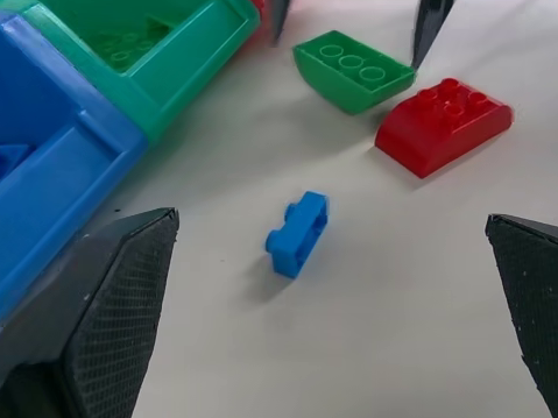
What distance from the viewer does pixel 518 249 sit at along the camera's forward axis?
0.09 metres

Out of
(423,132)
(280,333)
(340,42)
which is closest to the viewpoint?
(280,333)

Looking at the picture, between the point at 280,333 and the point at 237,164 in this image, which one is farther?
the point at 237,164

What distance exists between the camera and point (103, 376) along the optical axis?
6.6cm

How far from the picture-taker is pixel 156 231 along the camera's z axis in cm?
9.0

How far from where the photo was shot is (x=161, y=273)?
9.2cm

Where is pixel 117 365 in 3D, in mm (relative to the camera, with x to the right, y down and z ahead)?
(-24, 23, 70)

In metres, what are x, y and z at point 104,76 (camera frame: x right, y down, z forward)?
(-0.068, -0.052, 0.181)

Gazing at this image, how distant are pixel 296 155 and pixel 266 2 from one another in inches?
3.91

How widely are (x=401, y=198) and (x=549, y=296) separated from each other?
123 mm

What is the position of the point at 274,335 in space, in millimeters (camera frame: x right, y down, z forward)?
(-1, 43, 159)

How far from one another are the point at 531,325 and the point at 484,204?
4.67 inches

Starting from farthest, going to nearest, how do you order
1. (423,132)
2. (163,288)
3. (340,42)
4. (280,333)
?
(340,42)
(423,132)
(280,333)
(163,288)

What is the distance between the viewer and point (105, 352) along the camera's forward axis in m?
0.07

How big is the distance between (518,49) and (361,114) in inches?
4.75

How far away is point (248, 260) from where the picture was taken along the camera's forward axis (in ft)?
0.60

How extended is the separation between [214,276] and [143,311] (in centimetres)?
9.8

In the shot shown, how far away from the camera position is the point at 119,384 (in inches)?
2.82

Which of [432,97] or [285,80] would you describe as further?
[285,80]

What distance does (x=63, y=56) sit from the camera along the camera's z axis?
172 millimetres

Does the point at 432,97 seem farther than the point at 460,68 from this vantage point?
No

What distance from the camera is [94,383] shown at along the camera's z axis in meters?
0.06

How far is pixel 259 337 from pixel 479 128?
0.449 feet
